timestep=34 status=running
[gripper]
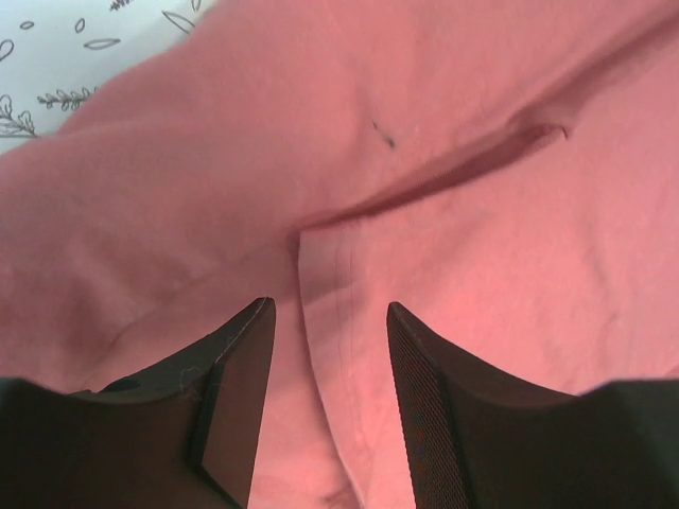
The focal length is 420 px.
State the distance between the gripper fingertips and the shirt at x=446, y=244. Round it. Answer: roughly 7 centimetres
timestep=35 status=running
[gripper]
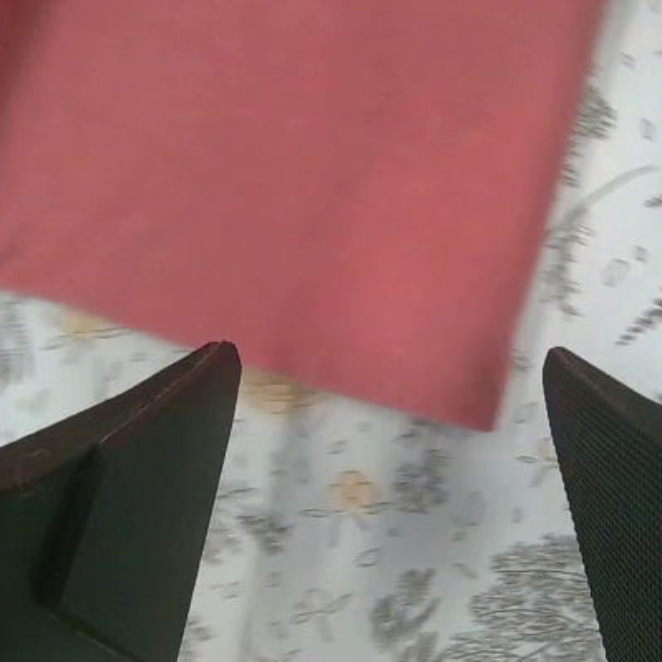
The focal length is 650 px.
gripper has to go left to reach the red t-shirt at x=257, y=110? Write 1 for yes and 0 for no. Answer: 1
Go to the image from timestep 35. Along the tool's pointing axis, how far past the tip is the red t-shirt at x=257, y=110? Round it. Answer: About 9 centimetres, forward only.
